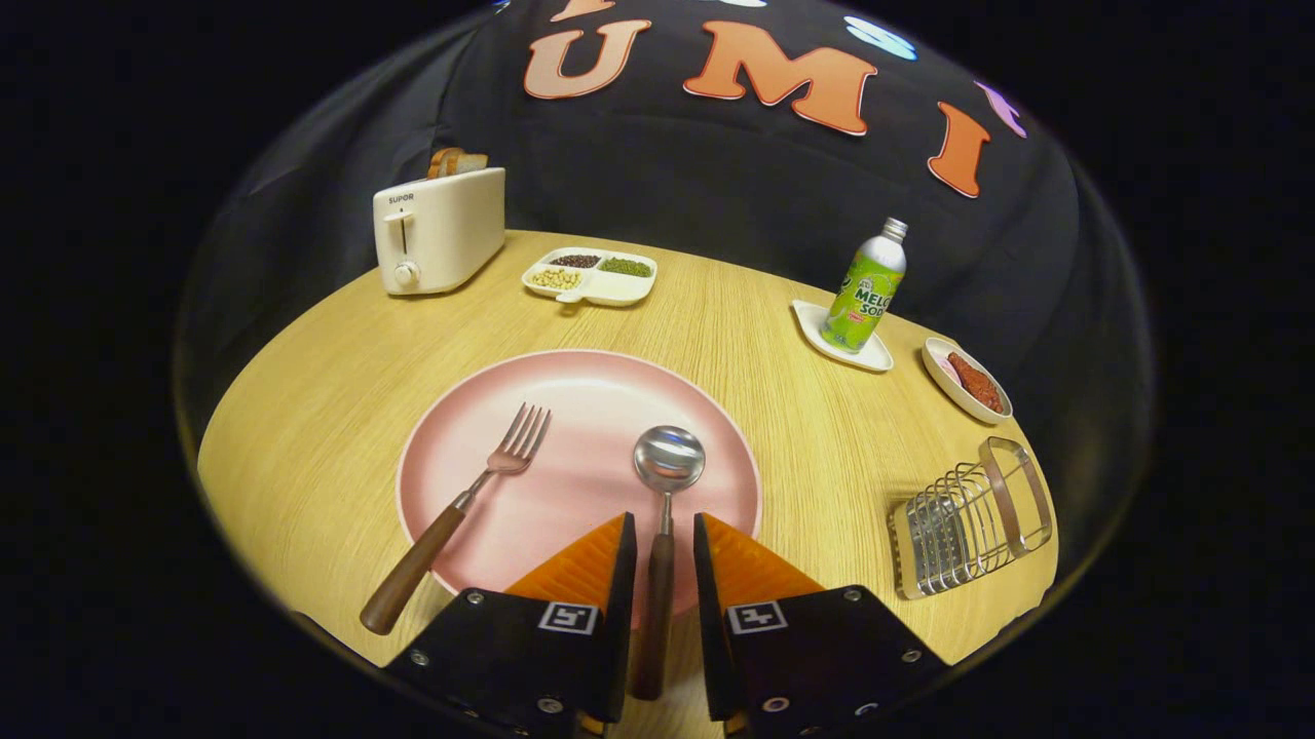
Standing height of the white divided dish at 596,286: 2.2 centimetres
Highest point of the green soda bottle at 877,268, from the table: 18.4 centimetres
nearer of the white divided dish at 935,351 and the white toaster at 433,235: The white toaster
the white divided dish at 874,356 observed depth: 37.4 centimetres
